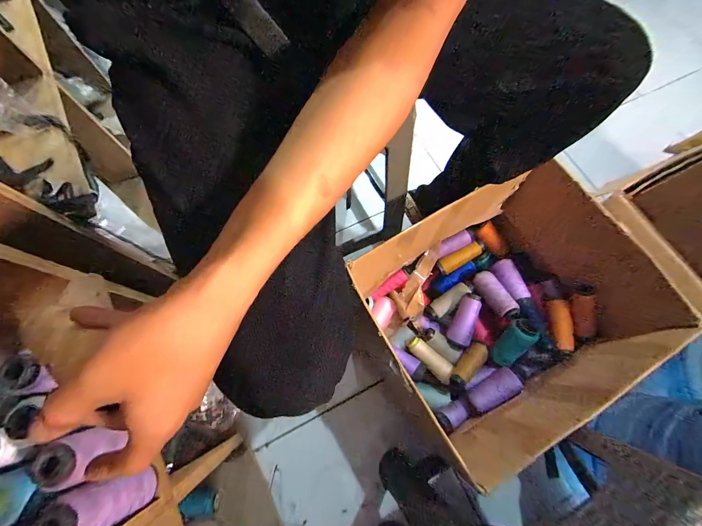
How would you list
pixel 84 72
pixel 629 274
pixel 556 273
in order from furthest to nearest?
1. pixel 84 72
2. pixel 556 273
3. pixel 629 274

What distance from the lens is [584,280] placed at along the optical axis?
0.598 m

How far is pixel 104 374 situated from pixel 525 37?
65.9cm

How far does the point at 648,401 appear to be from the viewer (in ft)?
2.135

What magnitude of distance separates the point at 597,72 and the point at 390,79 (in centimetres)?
38.7

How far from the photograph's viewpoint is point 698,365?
23.70 inches

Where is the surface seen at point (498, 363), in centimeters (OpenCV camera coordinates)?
(31.5, 21.6, 64.2)

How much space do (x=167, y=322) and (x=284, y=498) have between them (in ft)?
2.306

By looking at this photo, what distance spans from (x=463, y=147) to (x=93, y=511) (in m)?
0.680

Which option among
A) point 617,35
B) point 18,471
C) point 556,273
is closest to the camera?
point 18,471

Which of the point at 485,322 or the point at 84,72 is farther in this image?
the point at 84,72

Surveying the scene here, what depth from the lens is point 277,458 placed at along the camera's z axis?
681 millimetres

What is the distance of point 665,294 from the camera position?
458mm

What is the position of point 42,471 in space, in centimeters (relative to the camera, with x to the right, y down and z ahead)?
(-27.0, 18.3, 26.3)

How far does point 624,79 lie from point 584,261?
372 mm

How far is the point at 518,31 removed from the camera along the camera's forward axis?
48.2cm

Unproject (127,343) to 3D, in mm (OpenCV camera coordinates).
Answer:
(-110, 40, 147)

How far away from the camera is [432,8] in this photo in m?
0.189

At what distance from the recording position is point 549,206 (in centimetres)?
77.5

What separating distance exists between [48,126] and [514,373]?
0.978 meters

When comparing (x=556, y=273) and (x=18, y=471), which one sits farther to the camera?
(x=556, y=273)

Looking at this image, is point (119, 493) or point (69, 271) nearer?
point (119, 493)

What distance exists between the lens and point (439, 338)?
2.279ft
